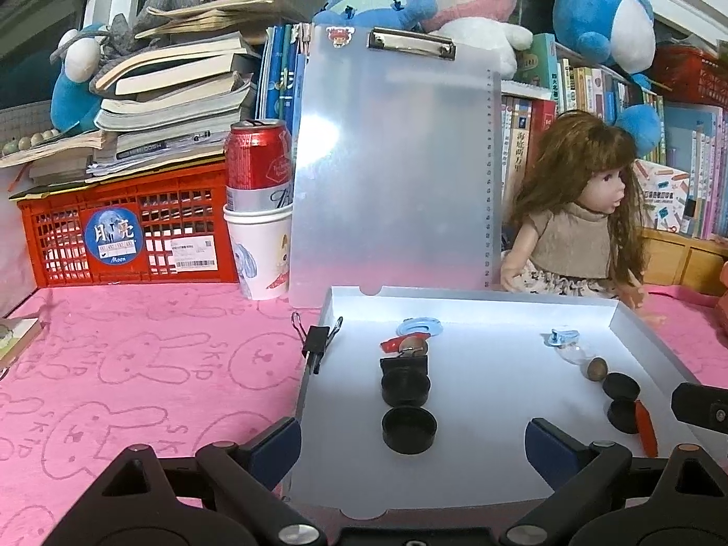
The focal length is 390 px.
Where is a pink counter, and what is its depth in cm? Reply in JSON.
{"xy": [131, 364], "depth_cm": 27.2}
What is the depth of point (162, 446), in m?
0.207
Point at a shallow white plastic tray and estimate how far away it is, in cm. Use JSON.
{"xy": [635, 333], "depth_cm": 34.7}
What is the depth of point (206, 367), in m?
0.284
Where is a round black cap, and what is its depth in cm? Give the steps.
Position in the image: (409, 430)
Edge pixels: (382, 430), (436, 430)
Apparent size = 436 - 382 = 54 px
Real size ~ 3.3 cm
Depth = focal length * real size / apparent size = 390 * 3.3 / 54 = 23.8 cm
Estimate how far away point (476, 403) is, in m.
0.274
